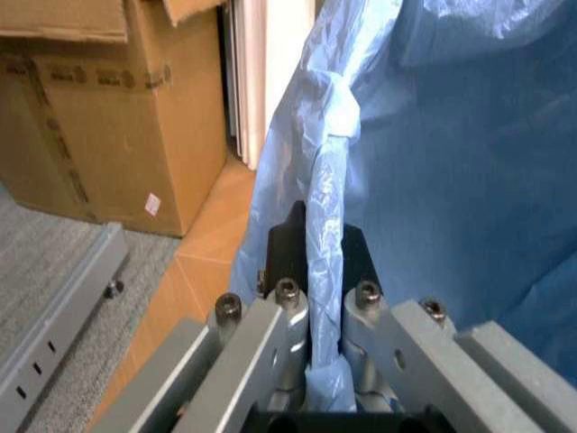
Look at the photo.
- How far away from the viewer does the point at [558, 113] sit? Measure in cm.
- 15.9 centimetres
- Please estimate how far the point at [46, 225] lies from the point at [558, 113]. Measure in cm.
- 102.0 centimetres
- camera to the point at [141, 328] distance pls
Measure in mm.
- 599 millimetres
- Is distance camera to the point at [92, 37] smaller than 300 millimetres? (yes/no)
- No
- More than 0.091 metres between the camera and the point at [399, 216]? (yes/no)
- Yes
